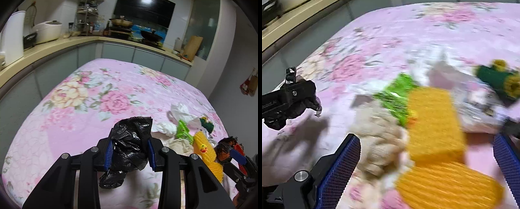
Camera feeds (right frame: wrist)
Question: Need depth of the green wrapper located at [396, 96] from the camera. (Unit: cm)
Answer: Approximately 21.8 cm.

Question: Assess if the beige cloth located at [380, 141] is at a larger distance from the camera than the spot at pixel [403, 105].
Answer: Nope

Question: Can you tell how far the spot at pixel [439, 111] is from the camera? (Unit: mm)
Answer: Around 177 mm.

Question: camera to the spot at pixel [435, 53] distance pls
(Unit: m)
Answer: 0.252 m from the camera.

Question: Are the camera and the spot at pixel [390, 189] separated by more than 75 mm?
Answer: Yep

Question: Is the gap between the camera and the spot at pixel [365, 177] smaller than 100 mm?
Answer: Nope

